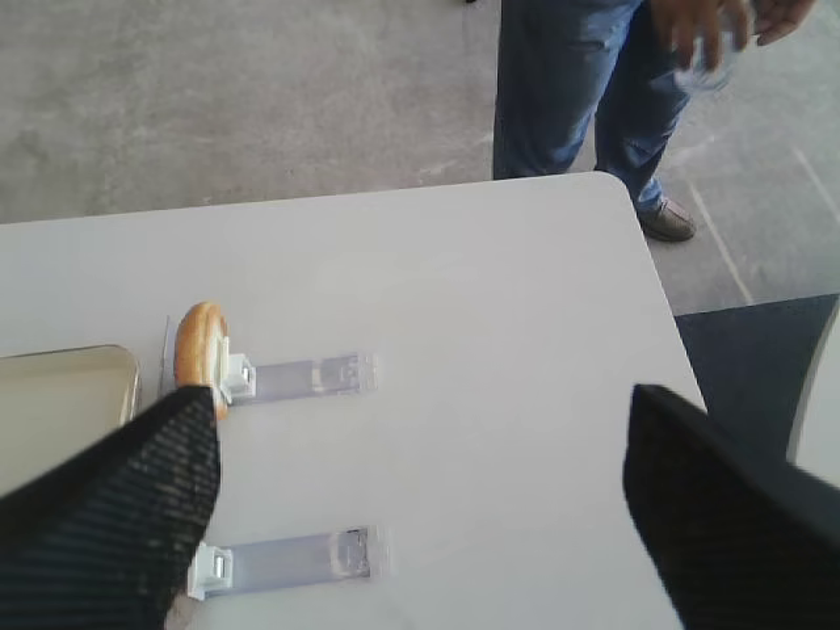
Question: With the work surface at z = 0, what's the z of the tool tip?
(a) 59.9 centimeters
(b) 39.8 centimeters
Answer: (b) 39.8 centimeters

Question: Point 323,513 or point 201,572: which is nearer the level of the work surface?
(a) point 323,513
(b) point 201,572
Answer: (a) point 323,513

